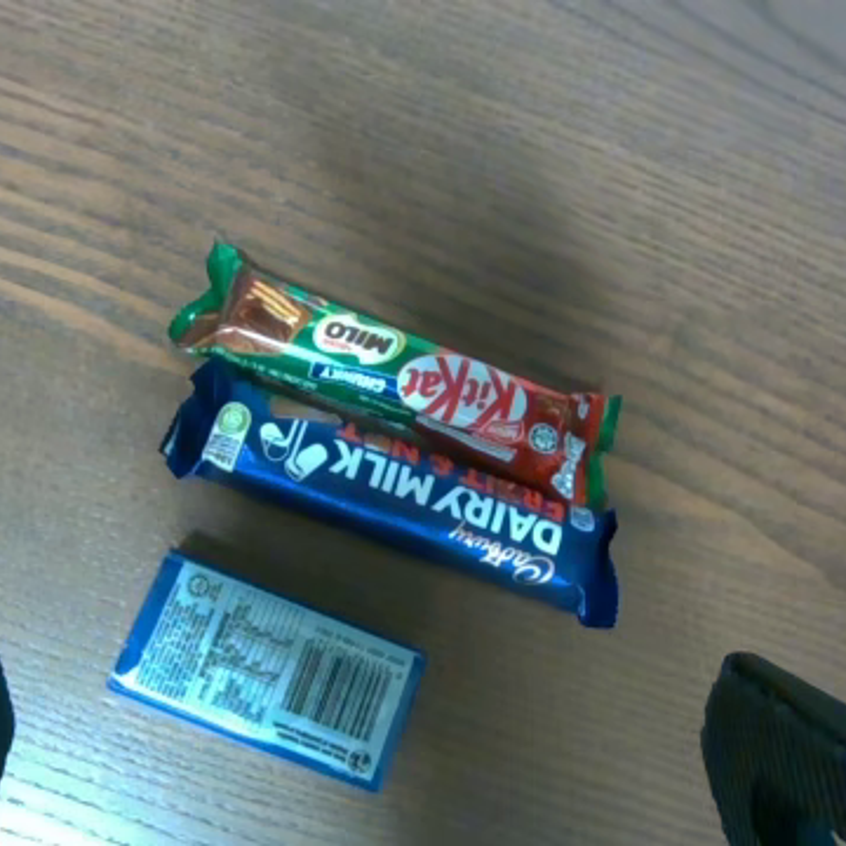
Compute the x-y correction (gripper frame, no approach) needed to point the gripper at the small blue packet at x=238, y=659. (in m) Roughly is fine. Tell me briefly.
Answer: Go 0.03 meters left and 0.07 meters down.
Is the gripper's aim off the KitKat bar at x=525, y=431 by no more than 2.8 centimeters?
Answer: no
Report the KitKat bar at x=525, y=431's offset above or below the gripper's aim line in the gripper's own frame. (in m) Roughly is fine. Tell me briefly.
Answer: Move the gripper 0.03 meters down.
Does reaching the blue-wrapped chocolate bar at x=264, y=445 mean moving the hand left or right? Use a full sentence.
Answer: Relative to the gripper, the blue-wrapped chocolate bar at x=264, y=445 is on the left.
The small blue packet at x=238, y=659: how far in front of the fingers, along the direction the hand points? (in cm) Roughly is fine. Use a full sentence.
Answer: Only counting the approach direction, the small blue packet at x=238, y=659 is forward of the fingertip plane by 8 centimeters.
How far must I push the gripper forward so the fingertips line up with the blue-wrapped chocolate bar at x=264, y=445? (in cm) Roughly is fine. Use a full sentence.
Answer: Along the tool axis, the blue-wrapped chocolate bar at x=264, y=445 sits beyond the tool tip by 12 centimeters.
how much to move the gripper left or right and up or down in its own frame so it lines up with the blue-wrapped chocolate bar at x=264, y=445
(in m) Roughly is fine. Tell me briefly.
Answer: It's 0.02 meters left and 0.03 meters down.
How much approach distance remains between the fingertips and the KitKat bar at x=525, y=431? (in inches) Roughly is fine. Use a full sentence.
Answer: The along-axis distance from the fingertips to the KitKat bar at x=525, y=431 works out to 5 inches.
